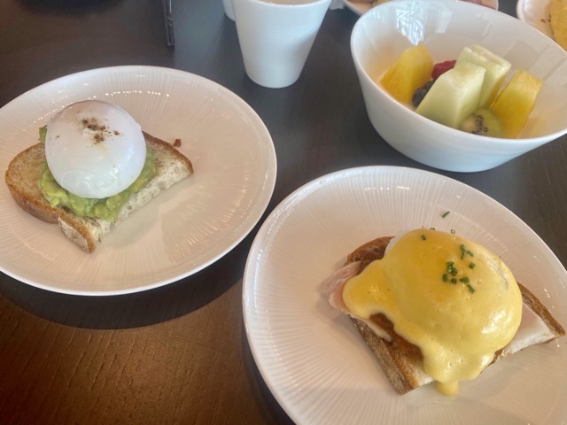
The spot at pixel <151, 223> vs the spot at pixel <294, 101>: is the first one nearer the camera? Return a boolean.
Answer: true
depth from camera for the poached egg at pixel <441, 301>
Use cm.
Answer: 31.5 cm
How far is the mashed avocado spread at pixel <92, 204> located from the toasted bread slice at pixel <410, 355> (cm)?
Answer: 19.6 cm
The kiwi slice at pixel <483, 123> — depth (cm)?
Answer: 42.2 cm
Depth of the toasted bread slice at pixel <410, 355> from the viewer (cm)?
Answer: 32.2 cm
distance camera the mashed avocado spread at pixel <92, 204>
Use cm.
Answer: 36.4 cm
